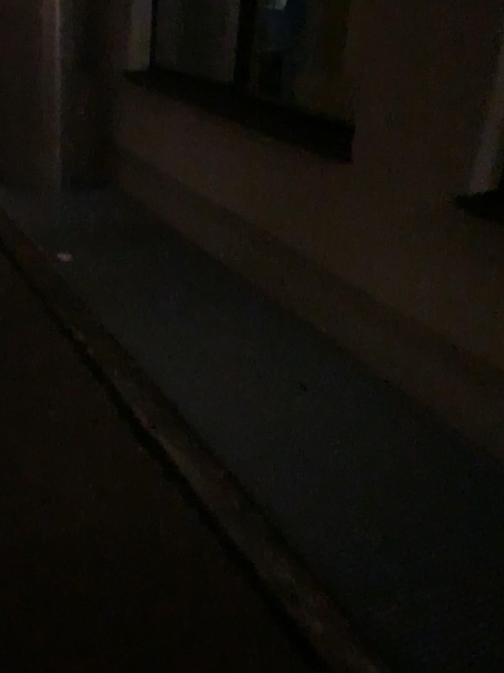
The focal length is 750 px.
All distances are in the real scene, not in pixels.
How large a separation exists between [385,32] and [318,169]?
68 cm

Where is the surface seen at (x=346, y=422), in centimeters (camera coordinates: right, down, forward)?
(35, 31, 277)

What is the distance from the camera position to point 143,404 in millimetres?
2754

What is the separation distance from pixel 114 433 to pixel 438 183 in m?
1.48

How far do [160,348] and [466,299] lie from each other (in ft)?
4.09

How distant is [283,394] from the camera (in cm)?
291

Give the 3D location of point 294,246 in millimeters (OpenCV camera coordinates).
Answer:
(204, -434, 3638)

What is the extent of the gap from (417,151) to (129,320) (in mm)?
1439

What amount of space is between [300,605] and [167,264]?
251 centimetres

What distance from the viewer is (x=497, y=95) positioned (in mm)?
2496

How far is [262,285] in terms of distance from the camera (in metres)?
3.93

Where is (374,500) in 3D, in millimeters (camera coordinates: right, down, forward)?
(382, 507, 2362)

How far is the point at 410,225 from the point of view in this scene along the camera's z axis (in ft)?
9.63

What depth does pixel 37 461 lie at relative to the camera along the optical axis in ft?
7.86

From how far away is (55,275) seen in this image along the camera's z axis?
379 cm

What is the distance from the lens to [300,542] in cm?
214

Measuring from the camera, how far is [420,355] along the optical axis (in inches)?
117
